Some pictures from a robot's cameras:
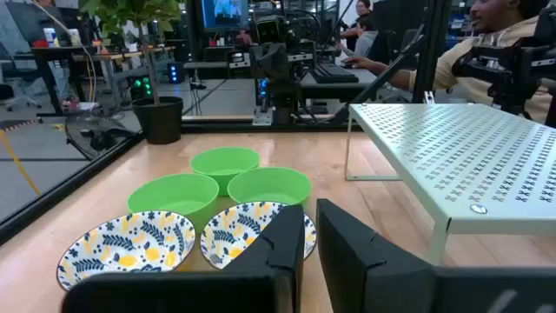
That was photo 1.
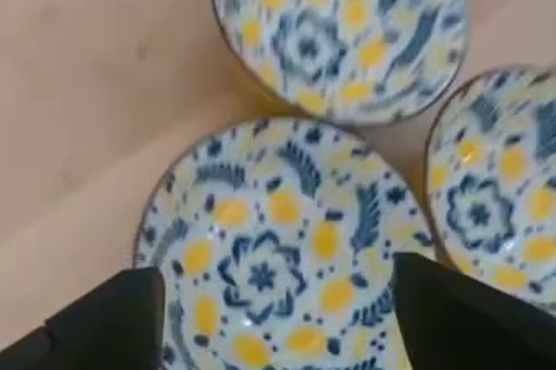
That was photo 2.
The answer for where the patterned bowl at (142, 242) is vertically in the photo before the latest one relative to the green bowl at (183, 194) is down.
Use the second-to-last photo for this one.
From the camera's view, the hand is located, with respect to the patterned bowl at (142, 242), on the right.
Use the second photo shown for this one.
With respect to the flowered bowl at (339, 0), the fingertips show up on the left side of the frame.
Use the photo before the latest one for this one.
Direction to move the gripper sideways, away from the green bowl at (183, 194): right.
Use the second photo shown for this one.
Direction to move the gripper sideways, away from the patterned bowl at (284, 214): left.
